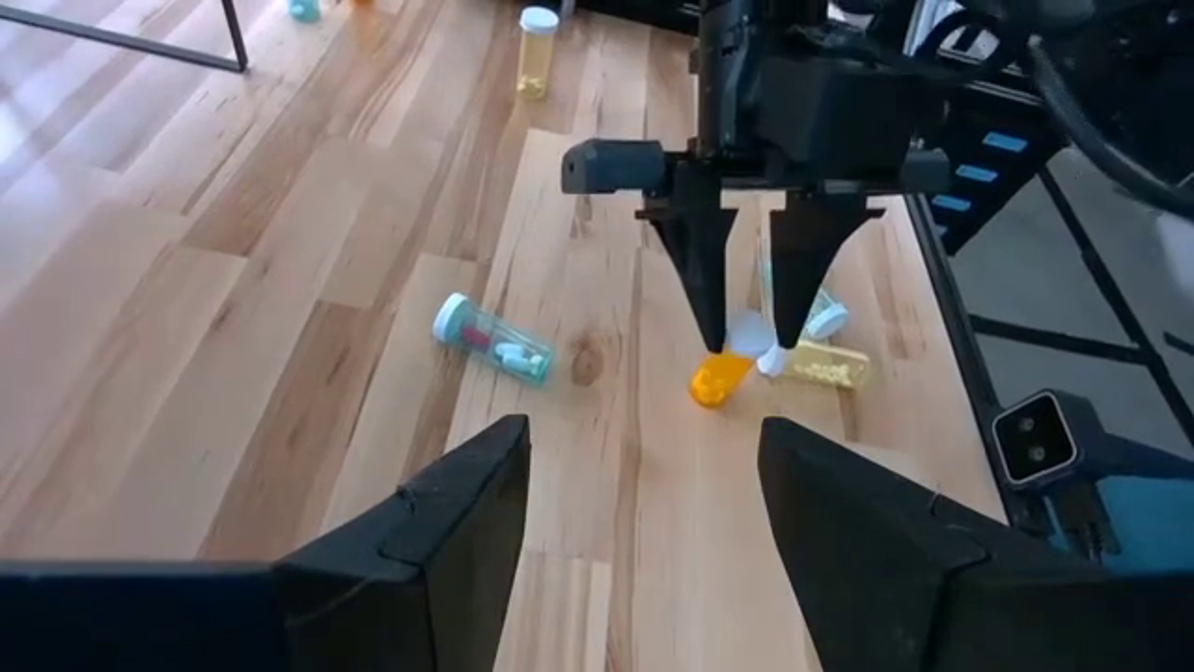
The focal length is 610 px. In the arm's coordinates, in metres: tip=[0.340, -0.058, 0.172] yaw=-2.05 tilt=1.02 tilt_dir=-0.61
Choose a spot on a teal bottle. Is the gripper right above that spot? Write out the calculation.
Teal bottle: at (497, 340)
Going straight down, the gripper lands at: (537, 650)
Error right in the image ≈ -0.033 m
Error up in the image ≈ 0.152 m
Image right, in the arm's axes = (cos(yaw), sin(yaw)) = (cos(-2.05), sin(-2.05)) = (-0.461, -0.887)
Image up, in the arm's axes = (-sin(yaw), cos(yaw)) = (0.887, -0.461)
Move = error right * image right + error up * image up = -0.033 * (-0.461, -0.887) + 0.152 * (0.887, -0.461) = (0.150, -0.041) m
Goal = tip + move = (0.340, -0.058) + (0.150, -0.041) = (0.490, -0.099) m
Length of the move = sqrt(0.150^2 + (-0.041)^2) = 0.156 m
Lined up (within 0.02 m)? 0.156 >= 0.02, so no
